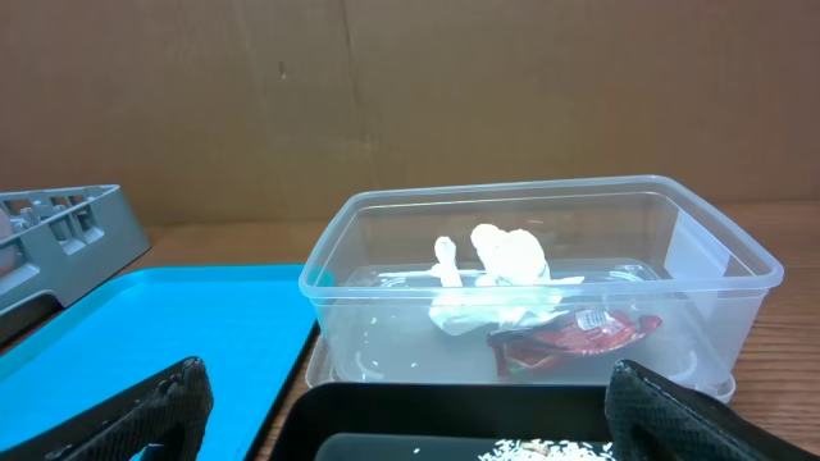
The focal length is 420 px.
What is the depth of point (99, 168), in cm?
69.3
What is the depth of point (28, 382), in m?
0.387
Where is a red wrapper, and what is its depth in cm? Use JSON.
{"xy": [591, 332], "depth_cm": 27.7}
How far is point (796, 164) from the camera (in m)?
0.535
